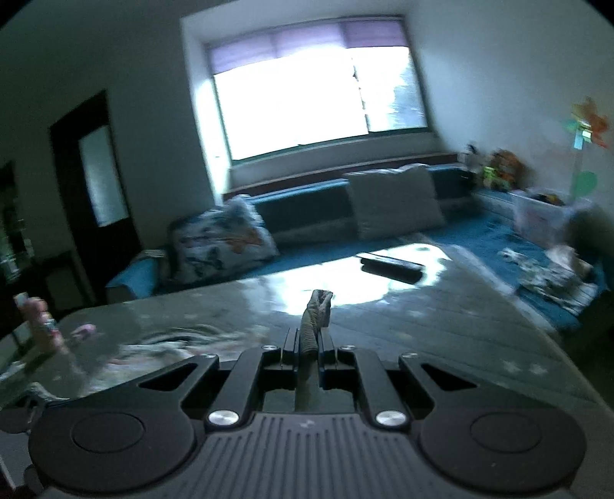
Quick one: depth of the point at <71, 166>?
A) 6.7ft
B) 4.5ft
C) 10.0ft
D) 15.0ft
A
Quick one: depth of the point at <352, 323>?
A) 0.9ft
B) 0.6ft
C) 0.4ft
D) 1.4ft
D
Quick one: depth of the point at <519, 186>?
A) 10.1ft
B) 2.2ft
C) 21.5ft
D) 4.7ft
D
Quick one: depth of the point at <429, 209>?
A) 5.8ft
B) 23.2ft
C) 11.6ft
A
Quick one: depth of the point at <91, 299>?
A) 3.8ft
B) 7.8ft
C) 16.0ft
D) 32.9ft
B
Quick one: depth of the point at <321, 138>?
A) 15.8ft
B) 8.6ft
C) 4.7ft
B
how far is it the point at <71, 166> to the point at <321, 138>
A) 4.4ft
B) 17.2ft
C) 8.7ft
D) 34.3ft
C
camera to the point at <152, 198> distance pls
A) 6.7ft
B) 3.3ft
A
